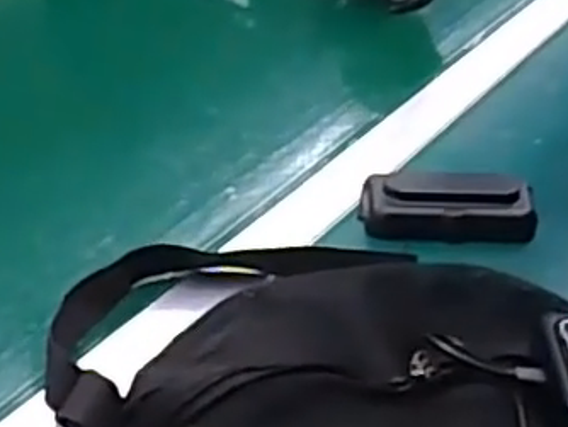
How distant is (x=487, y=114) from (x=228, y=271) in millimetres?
257

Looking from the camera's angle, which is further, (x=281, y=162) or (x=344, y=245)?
(x=281, y=162)

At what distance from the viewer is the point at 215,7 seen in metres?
1.285

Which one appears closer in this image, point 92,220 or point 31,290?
point 31,290

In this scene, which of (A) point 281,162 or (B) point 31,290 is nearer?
(B) point 31,290

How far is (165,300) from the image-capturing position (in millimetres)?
577

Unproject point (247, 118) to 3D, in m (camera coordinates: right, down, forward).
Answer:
(-0.027, -0.071, 0.759)

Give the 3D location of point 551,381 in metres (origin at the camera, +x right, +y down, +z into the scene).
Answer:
(0.131, 0.082, 0.495)

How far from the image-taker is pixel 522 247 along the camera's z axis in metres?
0.627

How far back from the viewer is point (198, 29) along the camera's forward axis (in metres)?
1.283

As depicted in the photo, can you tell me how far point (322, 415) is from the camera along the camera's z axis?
495mm

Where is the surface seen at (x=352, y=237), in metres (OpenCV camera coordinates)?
(0.043, 0.015, 0.630)

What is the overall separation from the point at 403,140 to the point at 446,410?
290 millimetres

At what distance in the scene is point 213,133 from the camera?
2.422ft

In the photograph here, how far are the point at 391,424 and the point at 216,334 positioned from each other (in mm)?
101

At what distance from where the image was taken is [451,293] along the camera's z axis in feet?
1.778

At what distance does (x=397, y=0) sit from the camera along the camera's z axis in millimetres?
929

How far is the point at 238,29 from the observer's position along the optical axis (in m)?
1.305

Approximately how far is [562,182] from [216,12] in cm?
70.3

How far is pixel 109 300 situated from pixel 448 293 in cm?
18.5

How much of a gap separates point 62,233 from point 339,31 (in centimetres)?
39.8
